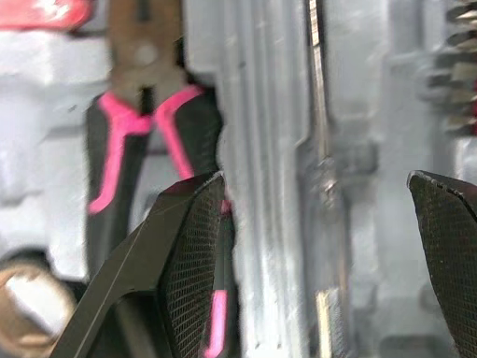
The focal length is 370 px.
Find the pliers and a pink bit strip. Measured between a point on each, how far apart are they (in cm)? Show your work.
Pliers: pixel (151, 92), depth ≈ 12.4 cm
Pink bit strip: pixel (125, 122), depth ≈ 12.0 cm
Offset in the image plane ≈ 1.3 cm
Depth offset = 12.4 - 12.0 = 0.4 cm
Distance = √(offset in the image plane² + depth offset²) = √(1.3² + 0.4²) = 1.4 cm
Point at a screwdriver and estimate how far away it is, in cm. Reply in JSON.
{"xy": [328, 216], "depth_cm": 12.6}
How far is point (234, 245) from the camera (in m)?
0.125
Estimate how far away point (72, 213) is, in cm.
12.9
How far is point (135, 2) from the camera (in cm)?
11.8
